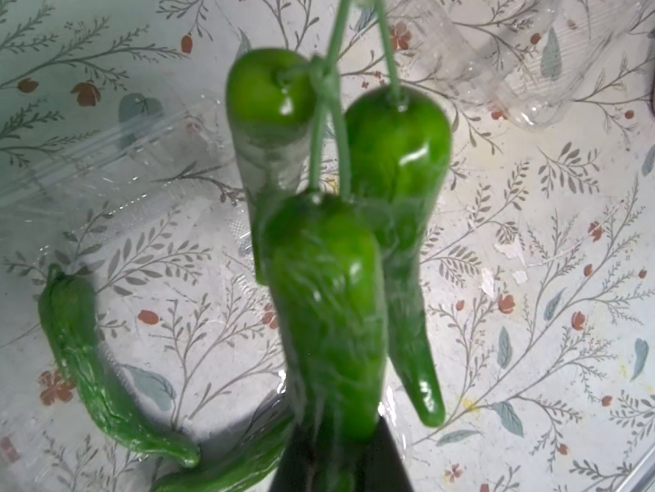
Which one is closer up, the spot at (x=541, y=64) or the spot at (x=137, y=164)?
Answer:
The spot at (x=137, y=164).
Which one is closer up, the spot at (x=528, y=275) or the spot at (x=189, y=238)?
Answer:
The spot at (x=189, y=238).
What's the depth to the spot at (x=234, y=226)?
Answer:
8.2in.
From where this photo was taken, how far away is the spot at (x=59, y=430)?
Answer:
7.8in.
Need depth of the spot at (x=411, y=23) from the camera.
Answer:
8.7in.
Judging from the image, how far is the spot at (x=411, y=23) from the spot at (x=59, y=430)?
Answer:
10.6in.
